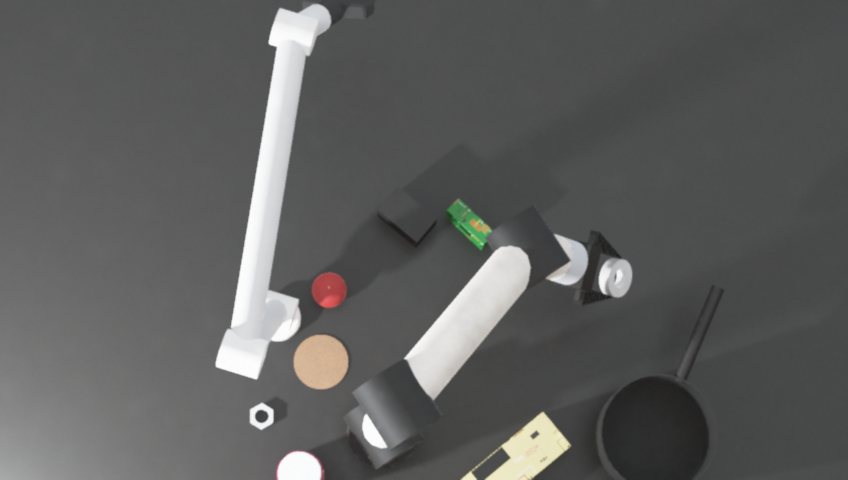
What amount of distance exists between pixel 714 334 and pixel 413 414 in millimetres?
774

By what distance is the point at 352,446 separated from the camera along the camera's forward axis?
3.790 m

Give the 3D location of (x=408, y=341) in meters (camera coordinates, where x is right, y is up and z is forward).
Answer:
(-0.027, -0.177, 3.853)

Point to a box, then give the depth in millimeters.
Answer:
[468, 223], 3816 millimeters

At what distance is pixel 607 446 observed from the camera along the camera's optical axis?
3831mm

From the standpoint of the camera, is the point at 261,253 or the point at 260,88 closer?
the point at 261,253

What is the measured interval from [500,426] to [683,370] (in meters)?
0.336

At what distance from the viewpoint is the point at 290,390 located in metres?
3.835

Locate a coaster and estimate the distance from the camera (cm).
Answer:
(321, 362), 383.9 cm

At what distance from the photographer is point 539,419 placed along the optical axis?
3774 millimetres

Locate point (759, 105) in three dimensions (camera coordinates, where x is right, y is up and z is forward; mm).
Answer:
(595, 239, 3930)

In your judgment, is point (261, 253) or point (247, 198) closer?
point (261, 253)

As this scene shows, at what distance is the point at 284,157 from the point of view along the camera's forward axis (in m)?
3.375

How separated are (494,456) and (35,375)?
31.69 inches

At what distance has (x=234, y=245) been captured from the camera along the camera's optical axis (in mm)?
3869

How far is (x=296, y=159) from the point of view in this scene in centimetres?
389.4

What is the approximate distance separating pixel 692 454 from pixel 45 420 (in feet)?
3.671

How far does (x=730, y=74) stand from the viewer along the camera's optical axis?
155.00 inches
